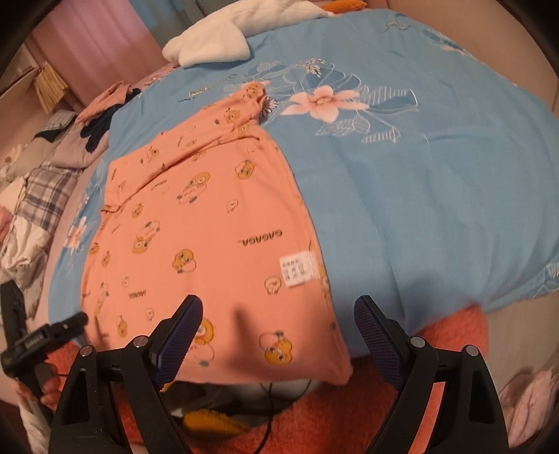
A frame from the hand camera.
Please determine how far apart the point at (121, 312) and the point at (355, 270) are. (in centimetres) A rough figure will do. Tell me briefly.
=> Approximately 24 centimetres.
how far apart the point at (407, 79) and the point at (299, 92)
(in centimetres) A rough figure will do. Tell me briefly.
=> Close to 18 centimetres.
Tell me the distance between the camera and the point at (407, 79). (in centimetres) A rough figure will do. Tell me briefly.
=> Its depth is about 21 centimetres.
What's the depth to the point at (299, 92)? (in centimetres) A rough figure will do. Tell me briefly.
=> Close to 27 centimetres.
